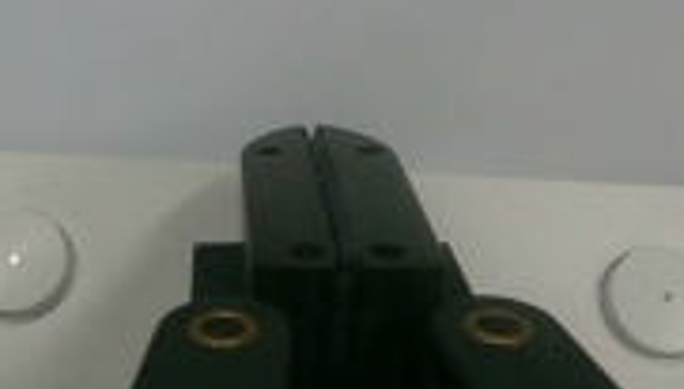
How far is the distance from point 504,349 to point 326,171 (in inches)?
1.45

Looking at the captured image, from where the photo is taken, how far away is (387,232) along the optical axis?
3.49 inches

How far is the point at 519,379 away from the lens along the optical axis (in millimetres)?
70

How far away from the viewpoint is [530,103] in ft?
0.525

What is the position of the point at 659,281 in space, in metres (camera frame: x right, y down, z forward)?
(0.043, 0.012, 0.116)

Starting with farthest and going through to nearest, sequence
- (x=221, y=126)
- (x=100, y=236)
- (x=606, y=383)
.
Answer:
(x=221, y=126)
(x=100, y=236)
(x=606, y=383)

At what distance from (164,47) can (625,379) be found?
0.103 meters

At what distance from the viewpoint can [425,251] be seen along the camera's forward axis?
0.086 meters

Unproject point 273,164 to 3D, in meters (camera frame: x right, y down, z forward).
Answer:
(-0.009, -0.004, 0.102)

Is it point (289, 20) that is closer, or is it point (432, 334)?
point (432, 334)

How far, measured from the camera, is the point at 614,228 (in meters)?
0.120

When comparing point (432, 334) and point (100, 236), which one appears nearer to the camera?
point (432, 334)

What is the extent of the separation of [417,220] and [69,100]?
0.297 feet

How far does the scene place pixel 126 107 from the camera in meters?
0.155

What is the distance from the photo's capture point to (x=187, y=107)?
15.6 centimetres

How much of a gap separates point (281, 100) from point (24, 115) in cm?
5.0

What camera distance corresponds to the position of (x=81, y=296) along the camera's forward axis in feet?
0.346

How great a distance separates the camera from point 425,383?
0.257 feet

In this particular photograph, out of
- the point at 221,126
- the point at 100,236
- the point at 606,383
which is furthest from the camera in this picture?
the point at 221,126

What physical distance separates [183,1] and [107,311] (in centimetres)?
8.1

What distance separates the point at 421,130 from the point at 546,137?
0.023 metres

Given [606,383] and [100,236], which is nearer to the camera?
[606,383]

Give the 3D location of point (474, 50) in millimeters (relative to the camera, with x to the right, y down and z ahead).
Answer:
(25, -28, 164)
